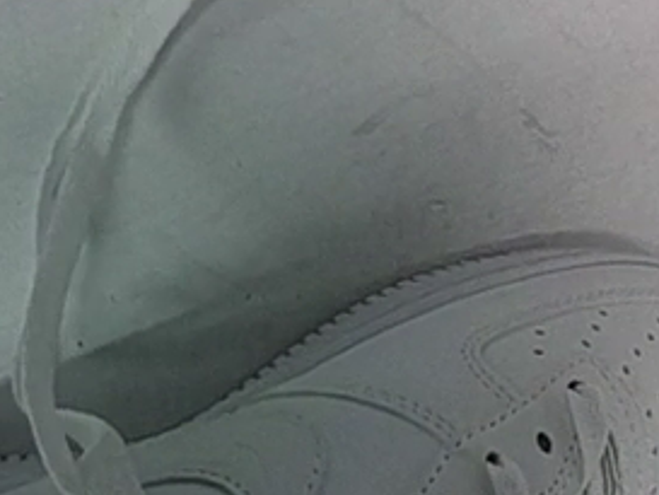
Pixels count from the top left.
Between the surface at column 421, row 394 and the surface at column 435, row 71, the one more in the foreground is the surface at column 421, row 394.
From the viewpoint of this photo, the surface at column 13, row 1 is 7.5 inches away.
Judging by eye, the surface at column 143, row 6 is 7.9 inches from the camera.
Relative to the camera, the surface at column 78, row 68 sits at a depth of 7.7 inches.
The surface at column 54, row 433 lies at roughly 7.1 inches from the camera.
Judging by eye, the surface at column 307, row 493 is 5.2 inches from the camera.
